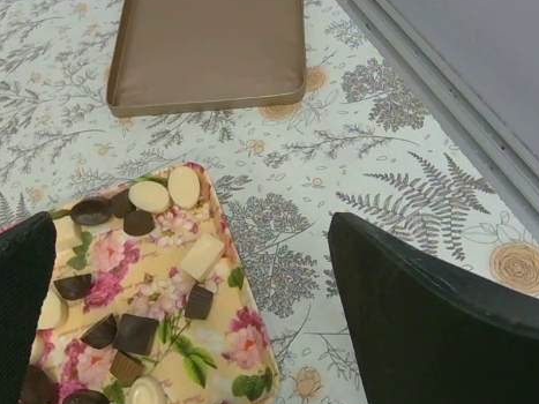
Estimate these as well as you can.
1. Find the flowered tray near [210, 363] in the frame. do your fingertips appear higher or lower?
higher
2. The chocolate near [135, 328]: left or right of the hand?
left
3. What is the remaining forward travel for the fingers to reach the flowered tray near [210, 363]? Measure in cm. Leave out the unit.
4
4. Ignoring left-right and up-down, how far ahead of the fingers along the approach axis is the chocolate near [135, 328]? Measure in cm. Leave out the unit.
6
